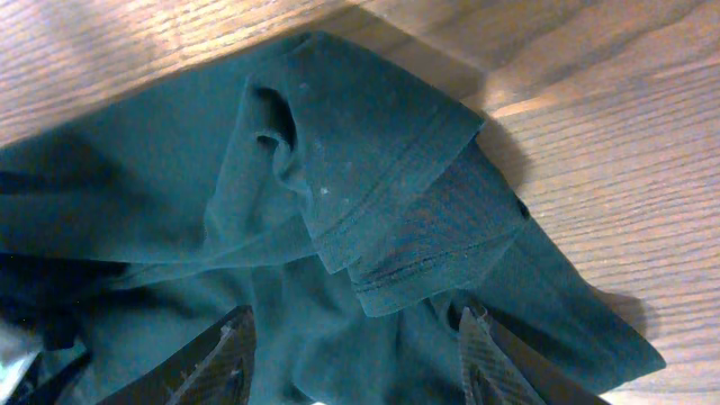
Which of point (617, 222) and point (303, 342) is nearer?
point (617, 222)

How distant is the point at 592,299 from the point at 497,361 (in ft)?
0.534

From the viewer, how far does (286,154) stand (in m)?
0.179

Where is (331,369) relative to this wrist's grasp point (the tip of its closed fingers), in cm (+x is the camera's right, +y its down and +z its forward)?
(-1.6, 7.2, 13.5)

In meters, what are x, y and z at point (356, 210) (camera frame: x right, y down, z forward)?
(0.000, 0.005, 0.172)

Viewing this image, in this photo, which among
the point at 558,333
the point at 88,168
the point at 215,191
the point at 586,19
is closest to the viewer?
the point at 586,19

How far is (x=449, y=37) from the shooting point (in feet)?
0.628

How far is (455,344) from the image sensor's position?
21.0 cm

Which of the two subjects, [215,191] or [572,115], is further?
[215,191]

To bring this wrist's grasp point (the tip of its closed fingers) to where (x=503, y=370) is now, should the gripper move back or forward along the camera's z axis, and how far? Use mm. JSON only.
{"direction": "back", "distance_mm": 27}

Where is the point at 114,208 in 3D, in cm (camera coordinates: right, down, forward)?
(-16.9, 0.6, 25.3)

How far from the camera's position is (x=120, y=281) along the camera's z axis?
0.264 m

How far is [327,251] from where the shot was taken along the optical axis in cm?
18.0

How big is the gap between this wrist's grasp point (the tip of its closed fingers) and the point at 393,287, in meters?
0.091

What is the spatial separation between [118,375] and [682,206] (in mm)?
378

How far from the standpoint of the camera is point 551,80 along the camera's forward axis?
0.184m

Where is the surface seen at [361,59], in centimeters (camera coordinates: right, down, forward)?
(0.3, -6.9, 17.9)

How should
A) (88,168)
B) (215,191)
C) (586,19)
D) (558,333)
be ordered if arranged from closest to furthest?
1. (586,19)
2. (558,333)
3. (215,191)
4. (88,168)

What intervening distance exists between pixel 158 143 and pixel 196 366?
21.1 centimetres

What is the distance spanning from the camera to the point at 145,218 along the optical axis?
0.814 feet

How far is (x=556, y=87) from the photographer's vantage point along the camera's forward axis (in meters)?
0.184

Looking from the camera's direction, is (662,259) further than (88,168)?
No

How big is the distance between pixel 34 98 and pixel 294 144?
0.227m

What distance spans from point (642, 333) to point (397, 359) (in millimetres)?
135

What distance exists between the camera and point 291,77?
177 mm

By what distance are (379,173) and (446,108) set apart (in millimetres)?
44

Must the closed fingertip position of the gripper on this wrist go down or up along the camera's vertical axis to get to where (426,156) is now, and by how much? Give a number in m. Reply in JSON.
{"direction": "up", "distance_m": 0.055}
